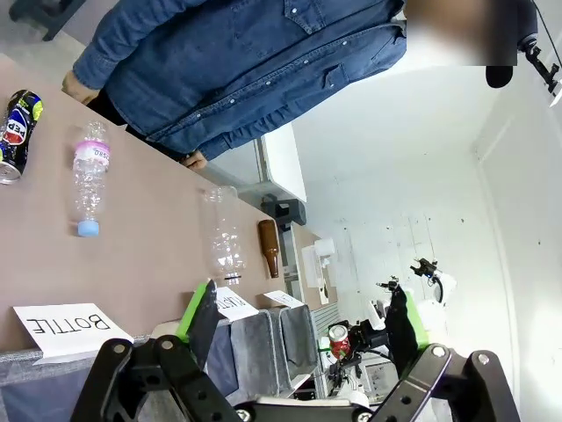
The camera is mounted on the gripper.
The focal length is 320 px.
Query: What's the depth of the point at (526,124) in this frame? (in metres)
Result: It's about 2.03 m away.
Query: Camera-to-point at (488,308) range? (in metres)
Result: The camera is 2.65 m from the point at (488,308).
Query: By what amount is the point at (537,127) deeper than the point at (297,12)? (in metres)
Result: 1.40 m behind.
Query: Report the depth value at the point at (443,82). (in metres)
Result: The depth is 2.18 m.
Query: camera to the point at (67,363) distance pls
(in metres)
Result: The camera is 0.31 m from the point at (67,363).
Query: Tell me the distance between the point at (67,363) and the point at (526,124). (in metres)
Result: About 3.06 m apart.
